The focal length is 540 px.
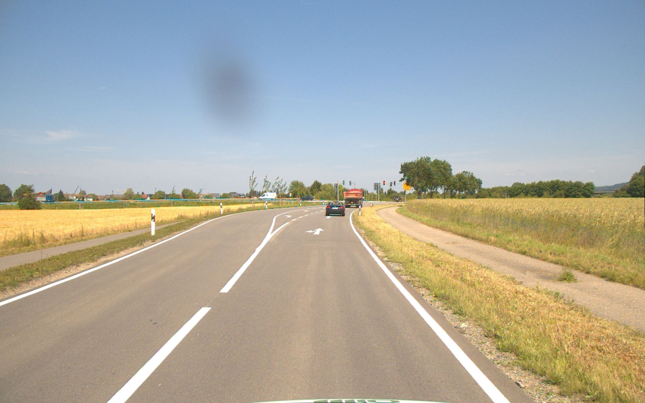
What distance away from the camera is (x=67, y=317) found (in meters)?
6.90

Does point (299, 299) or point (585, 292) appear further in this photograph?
point (585, 292)

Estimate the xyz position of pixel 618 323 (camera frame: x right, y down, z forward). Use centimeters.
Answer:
(385, 159, 717)

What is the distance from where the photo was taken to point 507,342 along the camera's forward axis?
575 cm

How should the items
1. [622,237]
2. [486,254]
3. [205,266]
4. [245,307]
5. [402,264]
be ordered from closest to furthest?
[245,307] → [205,266] → [402,264] → [622,237] → [486,254]

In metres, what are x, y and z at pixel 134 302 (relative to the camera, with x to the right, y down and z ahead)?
(-2.77, 1.42, 7.78)

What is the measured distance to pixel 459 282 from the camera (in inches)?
385

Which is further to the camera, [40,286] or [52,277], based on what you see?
[52,277]

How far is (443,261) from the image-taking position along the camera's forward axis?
43.8ft

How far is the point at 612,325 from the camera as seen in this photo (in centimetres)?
698

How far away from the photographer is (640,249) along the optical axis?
14240 millimetres

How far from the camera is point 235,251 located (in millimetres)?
15129

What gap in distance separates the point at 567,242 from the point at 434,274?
31.6 ft

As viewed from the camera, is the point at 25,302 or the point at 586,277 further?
the point at 586,277

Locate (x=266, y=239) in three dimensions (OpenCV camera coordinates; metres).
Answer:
(-2.19, 1.43, 19.59)

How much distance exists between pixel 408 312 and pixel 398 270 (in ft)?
15.2

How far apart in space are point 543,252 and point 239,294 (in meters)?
11.2

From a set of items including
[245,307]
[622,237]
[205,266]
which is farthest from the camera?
[622,237]

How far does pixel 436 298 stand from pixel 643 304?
3616 millimetres

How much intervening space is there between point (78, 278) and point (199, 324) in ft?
14.6

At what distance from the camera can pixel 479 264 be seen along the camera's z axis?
1332cm

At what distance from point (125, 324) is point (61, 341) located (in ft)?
3.16

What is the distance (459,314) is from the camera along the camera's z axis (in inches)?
292
